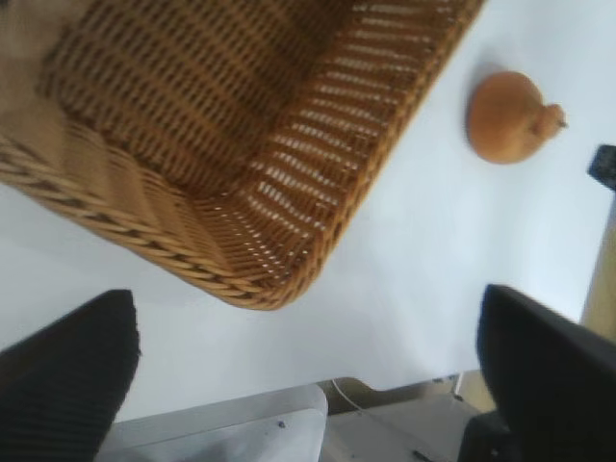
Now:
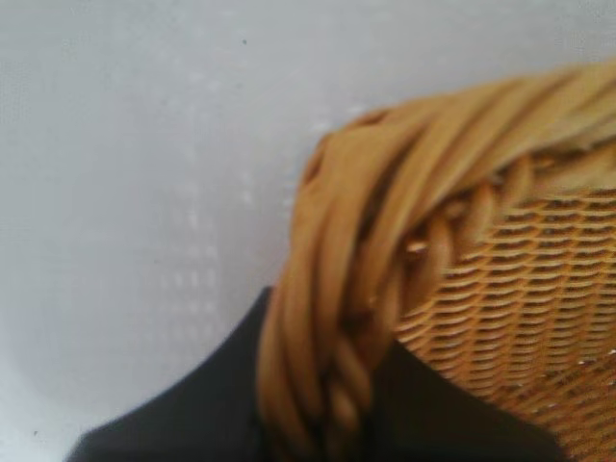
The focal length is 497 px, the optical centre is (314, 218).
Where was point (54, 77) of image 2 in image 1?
out of view
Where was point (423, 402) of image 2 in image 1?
on the gripper
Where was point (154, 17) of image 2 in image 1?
out of view
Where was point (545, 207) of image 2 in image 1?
out of view
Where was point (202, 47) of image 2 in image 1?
out of view
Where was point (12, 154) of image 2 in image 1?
out of view
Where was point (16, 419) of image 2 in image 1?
out of view
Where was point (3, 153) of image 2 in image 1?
out of view
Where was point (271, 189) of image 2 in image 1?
out of view
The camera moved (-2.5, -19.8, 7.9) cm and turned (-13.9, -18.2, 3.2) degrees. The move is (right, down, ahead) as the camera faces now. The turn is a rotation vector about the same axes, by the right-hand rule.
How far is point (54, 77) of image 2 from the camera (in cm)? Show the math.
In image 1: out of view, so can't triangulate
Depth ≈ 12.5 cm
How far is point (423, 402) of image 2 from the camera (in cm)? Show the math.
In image 1: it moves with the camera, so can't triangulate
Depth ≈ 6.8 cm
